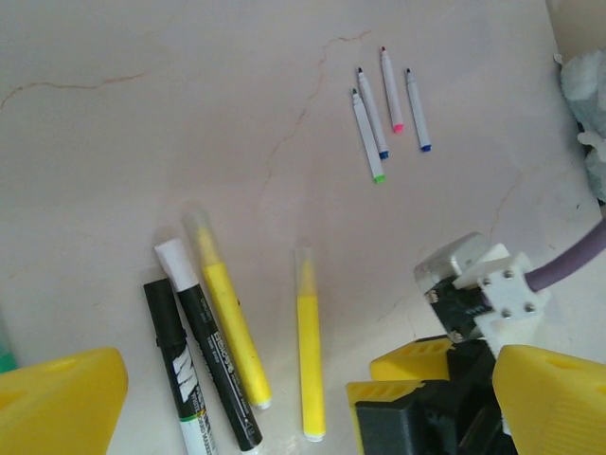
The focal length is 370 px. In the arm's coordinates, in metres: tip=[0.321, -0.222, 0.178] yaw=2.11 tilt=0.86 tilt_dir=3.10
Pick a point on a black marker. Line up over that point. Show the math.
Black marker: pixel (185, 365)
Where the gripper would land: (175, 339)
Offset right in the image ≈ 0.006 m
Offset up in the image ≈ -0.015 m
Image right, in the arm's axes = (cos(yaw), sin(yaw)) = (cos(2.11), sin(2.11)) = (-0.513, 0.858)
Image up, in the arm's axes = (-sin(yaw), cos(yaw)) = (-0.858, -0.513)
Move = offset right · image right + offset up · image up = 0.006 · (-0.513, 0.858) + (-0.015) · (-0.858, -0.513) = (0.010, 0.013) m
Goal = tip + move = (0.321, -0.222) + (0.010, 0.013) = (0.331, -0.209) m
Distance to move = √(0.010² + 0.013²) = 0.016 m
Lined up before moving (within 0.02 m)? 0.016 < 0.02, so yes
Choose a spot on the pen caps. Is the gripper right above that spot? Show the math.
Pen caps: pixel (303, 271)
Where the gripper would land: (175, 339)
Offset right in the image ≈ 0.092 m
Offset up in the image ≈ 0.045 m
Image right, in the arm's axes = (cos(yaw), sin(yaw)) = (cos(2.11), sin(2.11)) = (-0.513, 0.858)
Image up, in the arm's axes = (-sin(yaw), cos(yaw)) = (-0.858, -0.513)
Move = offset right · image right + offset up · image up = 0.092 · (-0.513, 0.858) + 0.045 · (-0.858, -0.513) = (-0.086, 0.056) m
Goal = tip + move = (0.321, -0.222) + (-0.086, 0.056) = (0.235, -0.166) m
Distance to move = √((-0.086)² + 0.056²) = 0.103 m
Lined up (within 0.02 m)? 0.103 ≥ 0.02, so no
